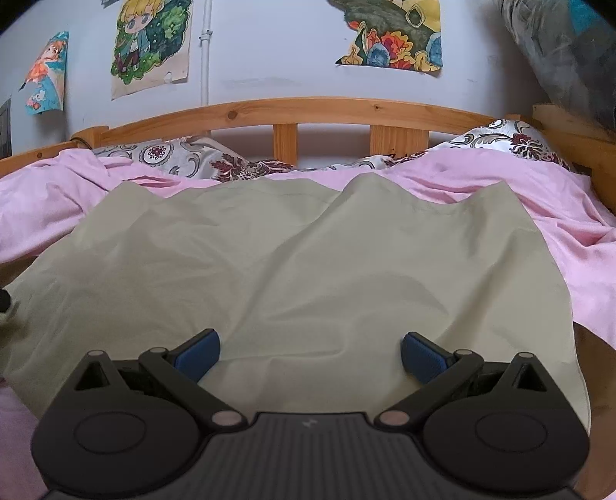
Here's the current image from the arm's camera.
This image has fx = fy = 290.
Operator: the large beige garment at 293,265 further from lens than point 183,52
Return a boolean.
Robot: False
Operator: What's the depth of point 256,183 in this frame?
Robot: Approx. 31.4 centimetres.
Operator: Are the camera and point 137,283 more than 40 centimetres apart? Return a boolean.
Robot: False
Operator: how far apart the large beige garment at 293,265 and point 455,180
Robot: Approx. 26.0 centimetres.
Operator: How far does the camera sit from point 216,310?
Robot: Approx. 18.1 centimetres.
Operator: From the camera, how far is point 506,105?
Robot: Approx. 48.0 centimetres.
Operator: Hey, which is nearer the camera, point 182,246 or point 455,180?
Robot: Point 182,246.
Operator: Find the real distance, not the image one, between point 256,183 and point 216,310.
Robot: Approx. 18.3 centimetres.
